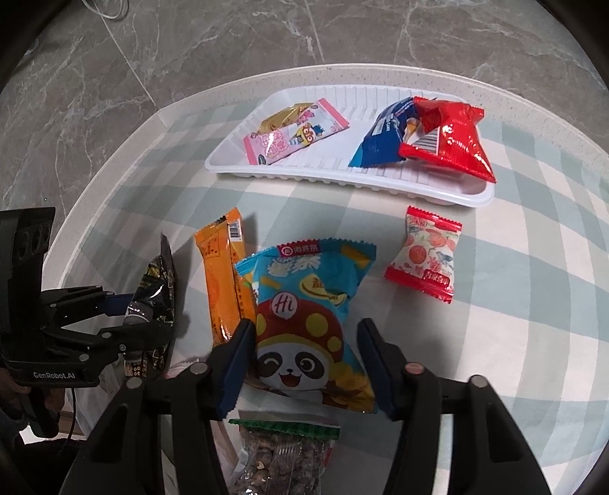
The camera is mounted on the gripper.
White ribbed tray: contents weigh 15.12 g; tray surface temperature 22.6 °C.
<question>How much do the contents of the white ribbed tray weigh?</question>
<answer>The contents of the white ribbed tray weigh 15.12 g.</answer>
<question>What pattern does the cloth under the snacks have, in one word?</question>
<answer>Checkered</answer>
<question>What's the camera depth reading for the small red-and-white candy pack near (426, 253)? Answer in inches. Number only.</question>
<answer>5.0</answer>
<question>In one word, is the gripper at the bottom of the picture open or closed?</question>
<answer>Open</answer>
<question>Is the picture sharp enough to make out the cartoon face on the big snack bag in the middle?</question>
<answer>Yes, the cartoon face is clear and easy to make out.</answer>
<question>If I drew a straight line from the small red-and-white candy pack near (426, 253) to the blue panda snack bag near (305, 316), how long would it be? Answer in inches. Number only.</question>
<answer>3.2</answer>
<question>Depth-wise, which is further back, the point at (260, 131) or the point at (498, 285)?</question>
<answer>point at (260, 131)</answer>
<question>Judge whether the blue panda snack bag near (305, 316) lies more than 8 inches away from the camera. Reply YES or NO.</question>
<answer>NO.</answer>
